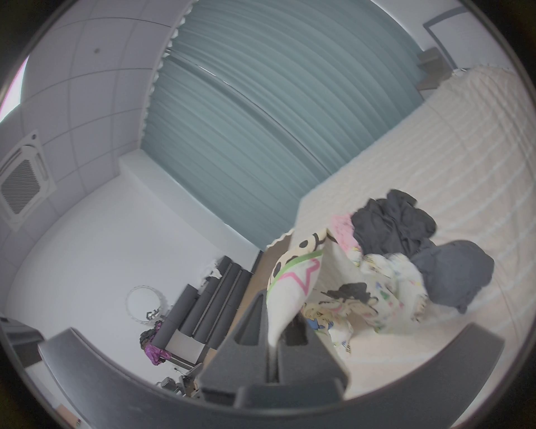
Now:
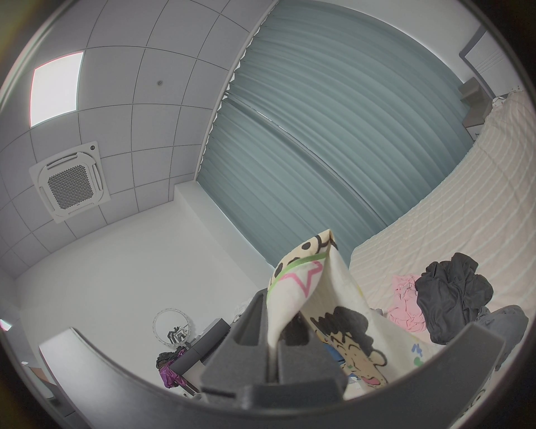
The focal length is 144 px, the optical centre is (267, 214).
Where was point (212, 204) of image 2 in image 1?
[160, 172]
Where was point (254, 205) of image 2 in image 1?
[203, 165]
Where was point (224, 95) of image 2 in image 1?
[166, 53]
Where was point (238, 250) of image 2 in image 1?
[193, 214]
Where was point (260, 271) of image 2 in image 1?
[217, 231]
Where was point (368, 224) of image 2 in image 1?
[314, 174]
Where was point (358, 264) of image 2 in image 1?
[304, 211]
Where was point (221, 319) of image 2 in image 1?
[188, 285]
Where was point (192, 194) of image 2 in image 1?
[138, 164]
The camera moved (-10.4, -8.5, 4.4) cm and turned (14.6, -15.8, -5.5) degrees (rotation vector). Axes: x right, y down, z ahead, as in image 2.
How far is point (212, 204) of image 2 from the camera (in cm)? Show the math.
In image 1: (160, 172)
Lens distortion: too large to triangulate
Estimated depth ≈ 252.5 cm
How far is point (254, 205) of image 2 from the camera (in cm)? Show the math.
In image 1: (203, 165)
Lens distortion: too large to triangulate
Estimated depth ≈ 207.4 cm
